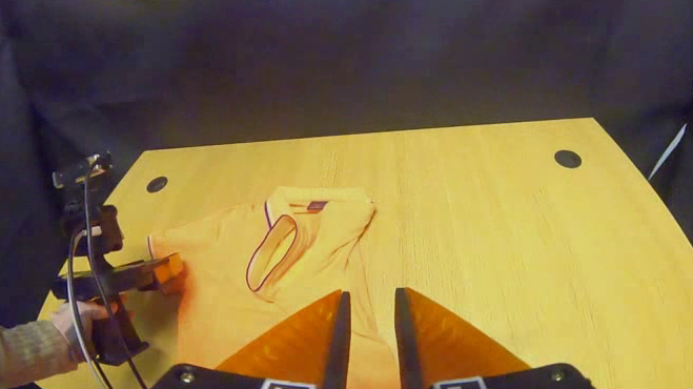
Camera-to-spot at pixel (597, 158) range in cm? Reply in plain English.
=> The camera sees the spot at pixel (597, 158) at a depth of 52.1 cm.
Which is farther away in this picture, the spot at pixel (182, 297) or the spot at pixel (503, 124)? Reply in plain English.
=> In terms of distance to the camera, between the spot at pixel (182, 297) and the spot at pixel (503, 124) the larger belongs to the spot at pixel (503, 124).
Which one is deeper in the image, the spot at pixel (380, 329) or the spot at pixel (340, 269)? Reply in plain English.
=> Depth comparison of the spot at pixel (340, 269) and the spot at pixel (380, 329): the farther is the spot at pixel (340, 269).
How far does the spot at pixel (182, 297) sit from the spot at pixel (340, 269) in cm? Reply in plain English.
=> The distance of the spot at pixel (340, 269) from the spot at pixel (182, 297) is about 23.8 cm.
